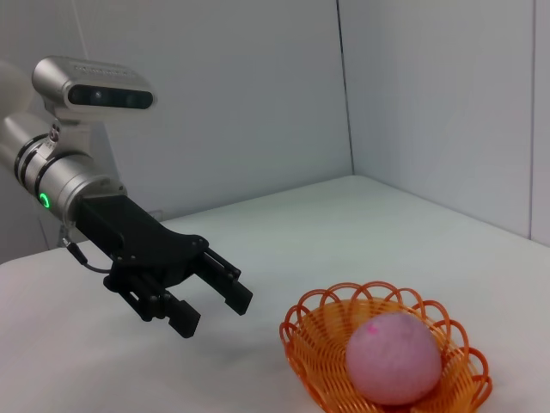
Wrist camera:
1. distance from camera to the surface at (x=82, y=317)?
A: 1095 mm
B: 571 mm
B
2. Distance, the basket at pixel (x=308, y=335) to the surface at (x=246, y=369)?
A: 60 mm
B: 37 mm
C: 98 mm
D: 22 mm
A
3. Depth of the surface at (x=465, y=311) from the viewer?
A: 473 mm
B: 992 mm
A
4. So is the basket at pixel (x=308, y=335) further from the camera than 900 mm, would you say?
A: No
B: Yes
A
5. The surface at (x=295, y=307) and the peach at pixel (x=393, y=359): which is further from the camera?
A: the peach at pixel (x=393, y=359)
B: the surface at (x=295, y=307)
B
6. how far apart the peach at pixel (x=393, y=359) and the surface at (x=307, y=243)
A: 32 mm
B: 336 mm
C: 154 mm
D: 70 mm
B
